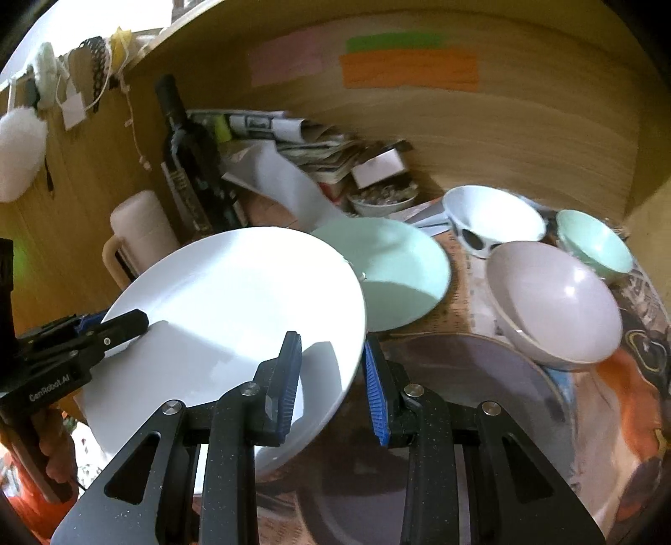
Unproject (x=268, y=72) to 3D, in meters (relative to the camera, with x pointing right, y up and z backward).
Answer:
(-0.104, 0.365, -0.344)

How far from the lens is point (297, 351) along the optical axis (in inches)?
4.01

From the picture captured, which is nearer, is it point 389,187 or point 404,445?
point 404,445

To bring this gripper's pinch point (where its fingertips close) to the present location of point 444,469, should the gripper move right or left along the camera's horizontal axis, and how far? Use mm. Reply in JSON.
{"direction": "right", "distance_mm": 26}

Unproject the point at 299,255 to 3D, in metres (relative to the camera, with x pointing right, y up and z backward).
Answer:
(-0.019, 0.015, -0.174)

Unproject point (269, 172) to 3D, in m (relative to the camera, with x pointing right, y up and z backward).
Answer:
(-0.077, 0.142, -0.320)

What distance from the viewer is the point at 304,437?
83mm

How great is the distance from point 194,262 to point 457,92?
0.397 meters

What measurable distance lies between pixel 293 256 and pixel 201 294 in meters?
0.078

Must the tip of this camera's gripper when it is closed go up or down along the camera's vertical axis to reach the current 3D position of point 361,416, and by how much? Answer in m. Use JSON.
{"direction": "down", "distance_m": 0.058}

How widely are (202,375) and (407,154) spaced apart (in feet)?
1.318

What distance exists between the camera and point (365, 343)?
4.20 inches

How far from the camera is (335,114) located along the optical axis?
0.368 metres

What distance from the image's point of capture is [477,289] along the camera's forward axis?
0.248 metres

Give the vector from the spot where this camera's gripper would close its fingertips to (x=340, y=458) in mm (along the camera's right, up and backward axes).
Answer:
(8, -84, -13)

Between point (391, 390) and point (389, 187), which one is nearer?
point (391, 390)

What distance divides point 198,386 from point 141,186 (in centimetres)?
34.5

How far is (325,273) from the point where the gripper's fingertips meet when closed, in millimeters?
46

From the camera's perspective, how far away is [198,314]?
167mm

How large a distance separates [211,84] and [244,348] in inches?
20.37

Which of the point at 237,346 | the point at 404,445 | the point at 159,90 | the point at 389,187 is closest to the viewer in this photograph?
the point at 404,445

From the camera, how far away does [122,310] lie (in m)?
0.159

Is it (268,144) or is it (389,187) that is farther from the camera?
(389,187)

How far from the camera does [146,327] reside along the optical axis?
154mm

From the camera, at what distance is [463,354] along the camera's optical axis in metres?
0.164

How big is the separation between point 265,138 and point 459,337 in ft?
1.089

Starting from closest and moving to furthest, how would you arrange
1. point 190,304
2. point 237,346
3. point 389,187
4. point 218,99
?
point 237,346 → point 190,304 → point 389,187 → point 218,99
